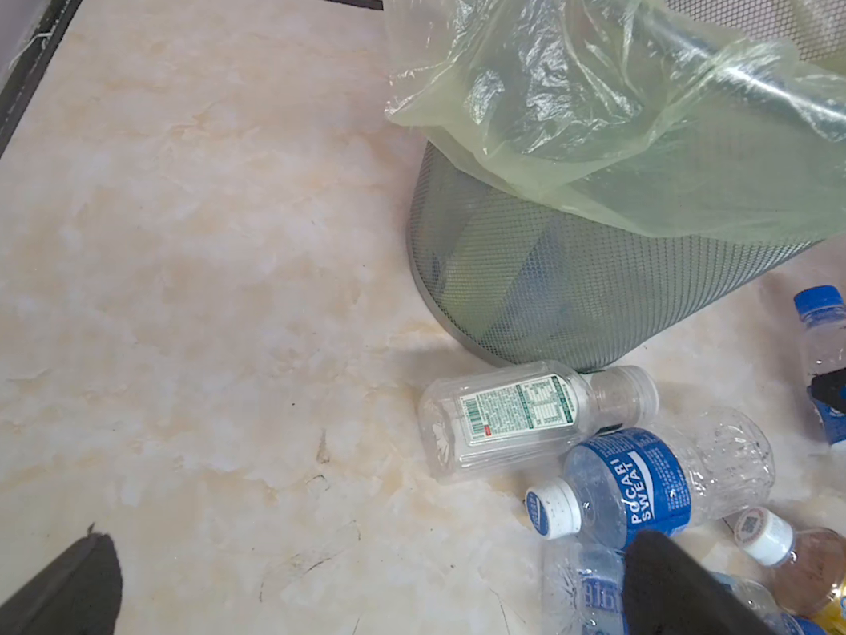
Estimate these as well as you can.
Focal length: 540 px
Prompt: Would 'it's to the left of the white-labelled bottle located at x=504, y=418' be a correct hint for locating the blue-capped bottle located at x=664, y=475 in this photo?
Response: no

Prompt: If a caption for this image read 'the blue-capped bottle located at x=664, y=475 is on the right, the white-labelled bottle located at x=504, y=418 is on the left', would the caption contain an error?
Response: no

